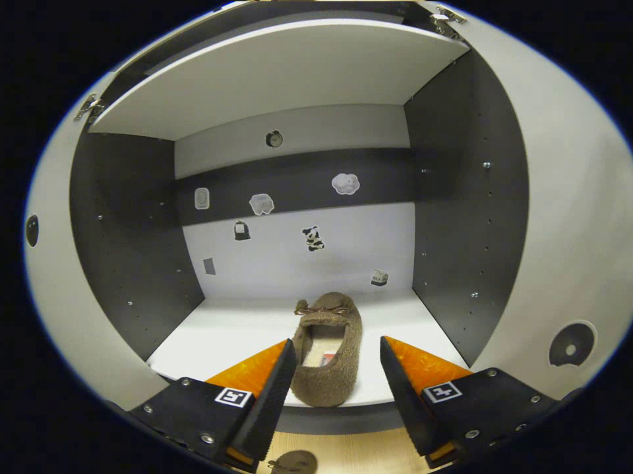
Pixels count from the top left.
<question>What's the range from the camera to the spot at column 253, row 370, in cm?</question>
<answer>I'd estimate 9.6cm.</answer>
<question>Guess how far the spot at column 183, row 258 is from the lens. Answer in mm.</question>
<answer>428mm, roughly.</answer>
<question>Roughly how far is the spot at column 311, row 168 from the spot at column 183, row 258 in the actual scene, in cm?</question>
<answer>Best guess: 37.0cm.</answer>
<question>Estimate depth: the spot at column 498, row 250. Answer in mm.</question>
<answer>It's roughly 153mm from the lens.</answer>
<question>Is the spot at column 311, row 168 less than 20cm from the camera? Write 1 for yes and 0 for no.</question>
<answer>0</answer>
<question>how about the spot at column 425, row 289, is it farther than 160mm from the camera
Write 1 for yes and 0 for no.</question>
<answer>1</answer>
